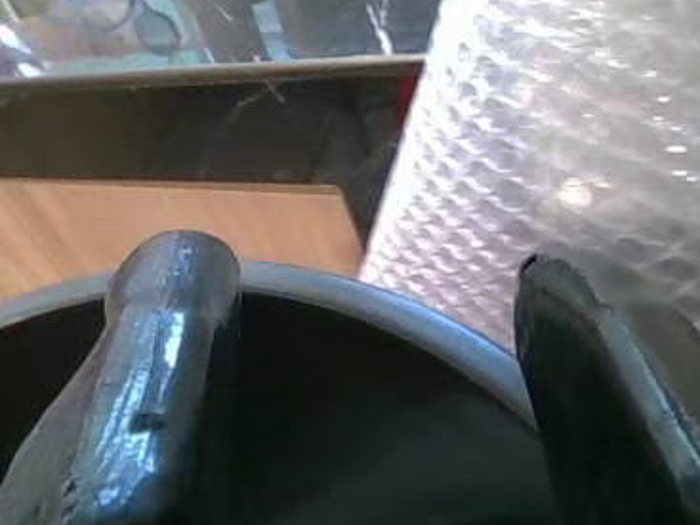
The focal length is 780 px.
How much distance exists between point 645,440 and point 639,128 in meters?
0.091

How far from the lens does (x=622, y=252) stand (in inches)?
6.43

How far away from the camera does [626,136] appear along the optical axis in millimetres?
147

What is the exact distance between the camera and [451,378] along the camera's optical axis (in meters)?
0.176

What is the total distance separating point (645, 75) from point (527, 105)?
0.099 feet

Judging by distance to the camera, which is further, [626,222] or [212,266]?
[626,222]

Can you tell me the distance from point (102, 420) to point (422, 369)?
123 mm

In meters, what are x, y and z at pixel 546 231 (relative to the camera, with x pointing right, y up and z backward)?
(0.043, 0.007, -0.174)

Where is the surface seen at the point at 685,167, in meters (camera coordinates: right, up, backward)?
(0.062, 0.018, -0.146)

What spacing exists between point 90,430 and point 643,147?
0.391 ft

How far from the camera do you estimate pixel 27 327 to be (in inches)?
8.00

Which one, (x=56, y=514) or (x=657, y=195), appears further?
(x=657, y=195)

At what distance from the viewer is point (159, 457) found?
0.061 m

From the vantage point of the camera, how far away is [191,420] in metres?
0.064

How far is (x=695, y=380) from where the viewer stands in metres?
0.070

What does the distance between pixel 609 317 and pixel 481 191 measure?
118 mm

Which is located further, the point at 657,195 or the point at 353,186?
the point at 353,186

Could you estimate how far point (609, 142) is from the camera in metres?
0.149

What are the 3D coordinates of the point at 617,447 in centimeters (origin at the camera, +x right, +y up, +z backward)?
(2.4, -1.7, -7.4)

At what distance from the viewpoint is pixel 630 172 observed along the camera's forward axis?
15.1cm

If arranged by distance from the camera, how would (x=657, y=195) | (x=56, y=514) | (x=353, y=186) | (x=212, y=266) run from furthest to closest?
1. (x=353, y=186)
2. (x=657, y=195)
3. (x=212, y=266)
4. (x=56, y=514)

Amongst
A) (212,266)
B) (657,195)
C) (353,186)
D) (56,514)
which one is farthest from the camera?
(353,186)

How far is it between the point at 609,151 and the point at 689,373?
8.8cm
